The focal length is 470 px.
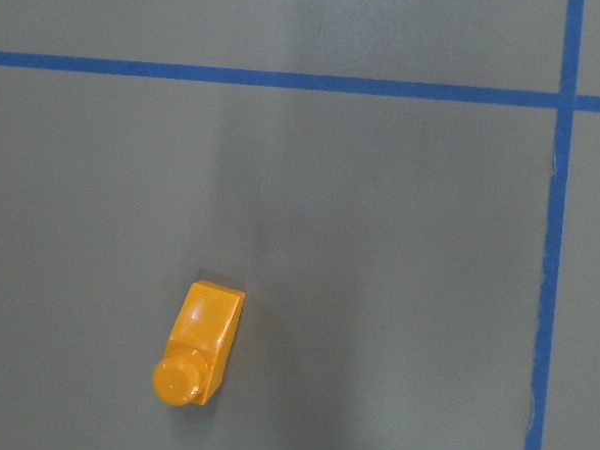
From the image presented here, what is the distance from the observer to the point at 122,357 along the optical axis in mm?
311

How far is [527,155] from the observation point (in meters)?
0.292

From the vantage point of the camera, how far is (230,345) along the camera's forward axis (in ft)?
0.976

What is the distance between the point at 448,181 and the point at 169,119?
18.5 cm

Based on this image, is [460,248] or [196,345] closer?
[196,345]

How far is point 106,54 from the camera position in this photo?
12.43 inches

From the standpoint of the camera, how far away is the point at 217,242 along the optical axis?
30.7 centimetres

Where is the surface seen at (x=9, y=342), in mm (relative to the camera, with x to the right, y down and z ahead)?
(-195, 79, 317)

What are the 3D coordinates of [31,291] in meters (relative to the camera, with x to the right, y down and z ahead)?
(-0.181, 0.045, 0.317)

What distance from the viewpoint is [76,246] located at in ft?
1.033

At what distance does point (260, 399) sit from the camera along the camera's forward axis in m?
0.303

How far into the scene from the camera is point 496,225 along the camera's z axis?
0.961ft

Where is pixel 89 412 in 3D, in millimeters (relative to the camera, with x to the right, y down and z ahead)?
(-139, 124, 312)

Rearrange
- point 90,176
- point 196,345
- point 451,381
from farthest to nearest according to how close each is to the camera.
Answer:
point 90,176
point 451,381
point 196,345

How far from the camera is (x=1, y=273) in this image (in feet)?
1.046

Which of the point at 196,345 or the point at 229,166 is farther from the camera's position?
the point at 229,166

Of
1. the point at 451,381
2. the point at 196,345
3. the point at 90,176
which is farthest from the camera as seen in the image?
the point at 90,176

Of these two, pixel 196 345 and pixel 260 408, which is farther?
pixel 260 408

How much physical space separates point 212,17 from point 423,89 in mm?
146

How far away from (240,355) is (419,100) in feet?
0.653

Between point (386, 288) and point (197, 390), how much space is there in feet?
0.417

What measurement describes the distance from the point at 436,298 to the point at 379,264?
41 mm

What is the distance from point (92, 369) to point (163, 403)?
5.3 centimetres
